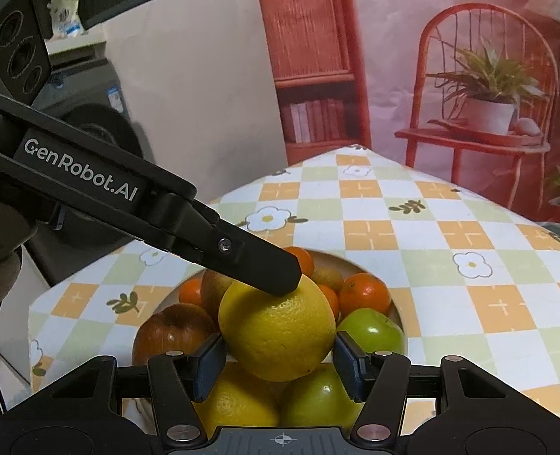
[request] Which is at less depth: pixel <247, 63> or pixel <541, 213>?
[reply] pixel <541, 213>
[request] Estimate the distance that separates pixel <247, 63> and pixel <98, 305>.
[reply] 92.9 cm
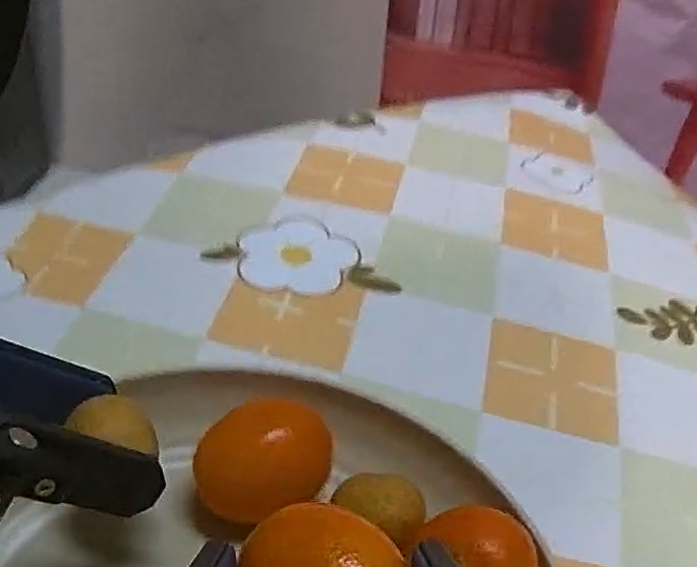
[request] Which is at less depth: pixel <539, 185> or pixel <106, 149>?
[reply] pixel <539, 185>
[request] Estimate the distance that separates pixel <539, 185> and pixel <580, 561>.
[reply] 23.6 cm
